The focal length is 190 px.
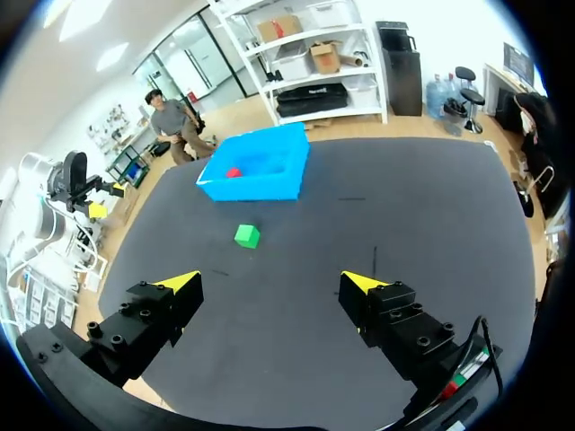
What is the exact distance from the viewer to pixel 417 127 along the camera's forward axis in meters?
1.274

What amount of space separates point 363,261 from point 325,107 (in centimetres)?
175.2

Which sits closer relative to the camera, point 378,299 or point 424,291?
point 378,299

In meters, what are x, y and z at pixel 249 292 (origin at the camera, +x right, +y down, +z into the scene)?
(-0.045, 0.134, 0.284)

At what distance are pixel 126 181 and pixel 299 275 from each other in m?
4.230

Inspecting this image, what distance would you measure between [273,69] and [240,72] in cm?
178.7

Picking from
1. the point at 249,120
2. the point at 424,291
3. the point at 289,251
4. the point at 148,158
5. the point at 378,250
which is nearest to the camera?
the point at 424,291

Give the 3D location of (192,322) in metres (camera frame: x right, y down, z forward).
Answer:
(-0.155, 0.210, 0.280)

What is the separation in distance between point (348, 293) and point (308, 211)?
0.796 ft

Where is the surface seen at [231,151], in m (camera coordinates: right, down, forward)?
(-0.124, -0.157, 0.492)

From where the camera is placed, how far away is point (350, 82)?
4.745 ft

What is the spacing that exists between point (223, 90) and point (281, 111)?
2404 millimetres

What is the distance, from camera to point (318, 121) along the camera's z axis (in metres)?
1.737

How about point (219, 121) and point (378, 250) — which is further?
point (219, 121)

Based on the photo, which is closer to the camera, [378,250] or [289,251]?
[378,250]

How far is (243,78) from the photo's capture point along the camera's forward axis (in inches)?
116.97

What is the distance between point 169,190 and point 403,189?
2.247ft

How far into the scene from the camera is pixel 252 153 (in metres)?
0.489

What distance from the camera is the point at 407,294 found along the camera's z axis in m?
0.065

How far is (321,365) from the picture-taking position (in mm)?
180

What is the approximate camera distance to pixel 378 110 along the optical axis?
1.394m

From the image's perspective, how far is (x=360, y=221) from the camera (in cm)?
28.4

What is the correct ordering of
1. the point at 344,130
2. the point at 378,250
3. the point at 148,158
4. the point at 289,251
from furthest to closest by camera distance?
the point at 148,158, the point at 344,130, the point at 289,251, the point at 378,250
